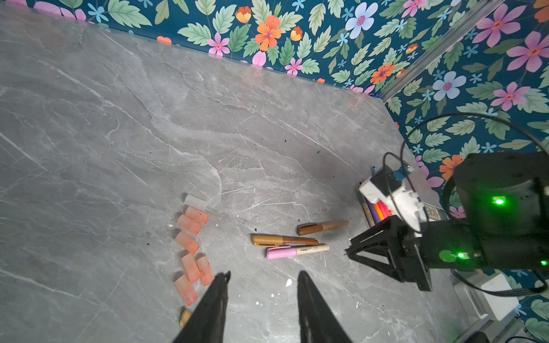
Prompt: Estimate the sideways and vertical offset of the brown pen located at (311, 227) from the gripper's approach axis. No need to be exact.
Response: Shift 10 cm right and 17 cm down.

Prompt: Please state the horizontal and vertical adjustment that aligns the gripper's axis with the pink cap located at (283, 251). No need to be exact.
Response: It's 4 cm right and 18 cm down in the gripper's frame.

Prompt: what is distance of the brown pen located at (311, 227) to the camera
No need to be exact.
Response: I'd estimate 38 cm.

